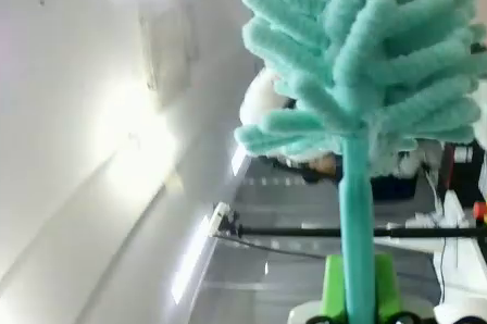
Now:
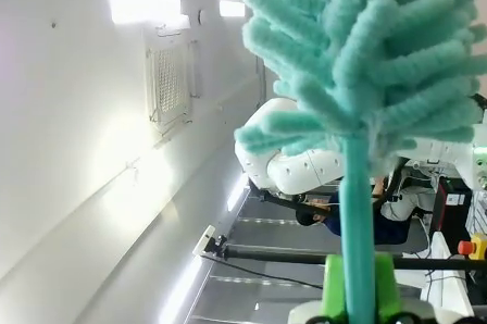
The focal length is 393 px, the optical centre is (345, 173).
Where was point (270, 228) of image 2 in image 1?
[276, 190]
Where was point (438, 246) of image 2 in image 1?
[451, 206]
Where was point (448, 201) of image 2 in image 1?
[456, 156]
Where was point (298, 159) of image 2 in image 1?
hidden
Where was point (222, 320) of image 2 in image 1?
[233, 287]
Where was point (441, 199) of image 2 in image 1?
[449, 155]
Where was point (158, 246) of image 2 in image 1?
[165, 215]
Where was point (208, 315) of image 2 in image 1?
[219, 282]
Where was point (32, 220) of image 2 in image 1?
[36, 203]
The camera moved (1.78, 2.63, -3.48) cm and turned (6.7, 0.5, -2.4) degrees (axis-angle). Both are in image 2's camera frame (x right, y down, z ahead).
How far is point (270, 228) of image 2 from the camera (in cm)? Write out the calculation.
Match in image 1: (276, 190)
Lens distortion: small
Without the rotation = (276, 190) rotated by (-6.7, -0.5, 2.4) degrees = (270, 234)
Parallax in y = 234 - 228 = 6 px, too small to triangulate
Depth ≈ 438.5 cm
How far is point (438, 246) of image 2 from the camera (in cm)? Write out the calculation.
Match in image 1: (451, 206)
Lens distortion: small
Without the rotation = (451, 206) rotated by (-6.7, -0.5, 2.4) degrees = (447, 257)
Parallax in y = 257 - 246 = 11 px
Pixels from centre = 257 - 173 = 84 px
Depth = (focal length · move down - pixels from centre · move ahead) / parallax = (393 · 2.63 - 84 · (-3.48)) / 11 = (1033.59 - (-292.32)) / 11 = 1325.91 / 11 = 120.5 cm
